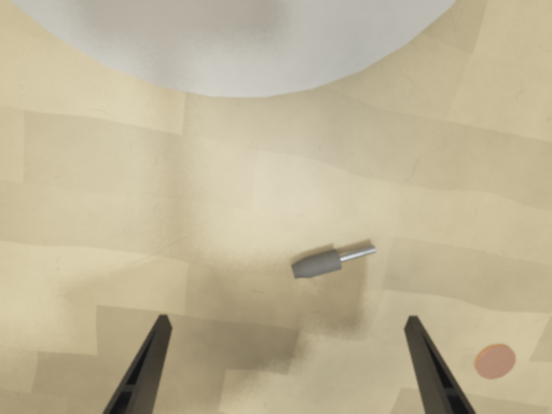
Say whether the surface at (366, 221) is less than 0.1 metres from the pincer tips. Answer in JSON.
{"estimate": true}
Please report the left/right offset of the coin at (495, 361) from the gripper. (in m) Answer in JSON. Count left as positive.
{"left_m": -0.117}
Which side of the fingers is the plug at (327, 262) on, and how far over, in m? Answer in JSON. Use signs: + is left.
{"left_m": -0.019}
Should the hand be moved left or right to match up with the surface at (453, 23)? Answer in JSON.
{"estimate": "right"}
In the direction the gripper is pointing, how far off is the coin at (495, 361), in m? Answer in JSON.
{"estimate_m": 0.021}
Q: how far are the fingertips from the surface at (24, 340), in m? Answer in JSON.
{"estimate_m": 0.135}
